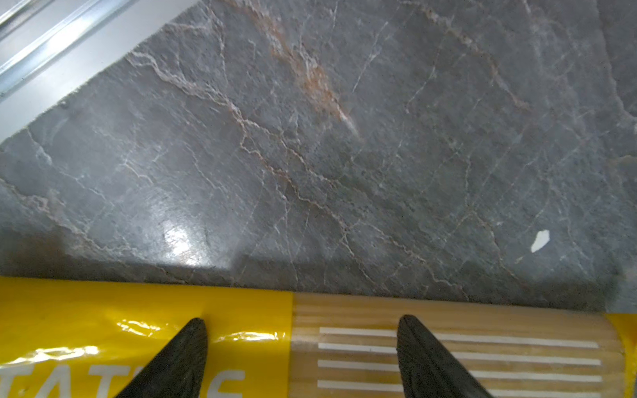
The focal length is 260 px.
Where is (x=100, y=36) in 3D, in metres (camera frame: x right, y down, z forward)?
(-0.082, -0.057, 0.091)

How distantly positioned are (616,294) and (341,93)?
153mm

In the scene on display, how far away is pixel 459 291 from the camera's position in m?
0.123

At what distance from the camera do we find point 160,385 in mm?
70

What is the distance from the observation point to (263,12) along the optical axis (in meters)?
0.094

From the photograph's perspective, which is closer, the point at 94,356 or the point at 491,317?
the point at 94,356

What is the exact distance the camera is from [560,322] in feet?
0.373

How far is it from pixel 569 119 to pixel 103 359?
0.196m

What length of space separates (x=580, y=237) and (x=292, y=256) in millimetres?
127

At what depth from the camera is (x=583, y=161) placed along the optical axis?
11.7 centimetres

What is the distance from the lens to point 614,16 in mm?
106

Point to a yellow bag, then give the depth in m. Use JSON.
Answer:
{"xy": [51, 316], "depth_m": 0.089}

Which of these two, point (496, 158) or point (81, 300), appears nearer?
point (81, 300)

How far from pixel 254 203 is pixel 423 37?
0.294 feet

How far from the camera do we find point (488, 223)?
0.388 feet

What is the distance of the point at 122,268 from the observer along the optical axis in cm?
10.8

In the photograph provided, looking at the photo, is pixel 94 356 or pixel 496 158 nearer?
pixel 94 356

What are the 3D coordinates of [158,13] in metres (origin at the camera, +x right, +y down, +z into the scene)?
(-0.060, -0.065, 0.091)
